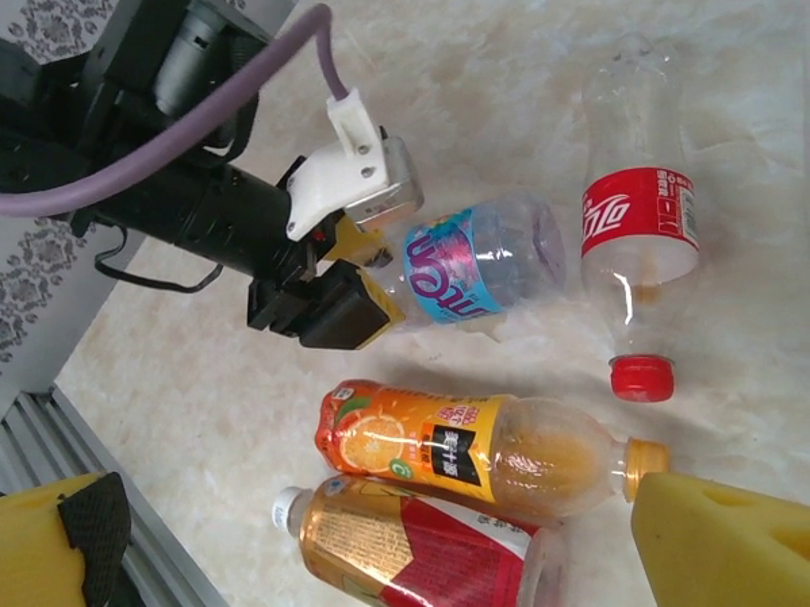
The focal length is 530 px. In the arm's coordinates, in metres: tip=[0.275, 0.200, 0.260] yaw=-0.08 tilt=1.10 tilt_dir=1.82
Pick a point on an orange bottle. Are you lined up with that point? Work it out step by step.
Orange bottle: at (472, 442)
Spot straight below the gripper: (631, 578)
Gap right in the image ≈ -0.055 m
Gap up in the image ≈ 0.065 m
Image right, in the arm's axes = (cos(yaw), sin(yaw)) = (cos(-0.08), sin(-0.08)) = (0.997, -0.080)
Image up, in the arm's axes = (-sin(yaw), cos(yaw)) = (0.080, 0.997)
Move = gap right * image right + gap up * image up = -0.055 * (0.997, -0.080) + 0.065 * (0.080, 0.997) = (-0.050, 0.069) m
Goal = tip + move = (0.275, 0.200) + (-0.050, 0.069) = (0.225, 0.269) m
Length of the move = sqrt((-0.050)^2 + 0.069^2) = 0.085 m
Lined up (within 0.02 m)? 0.085 >= 0.02, so no
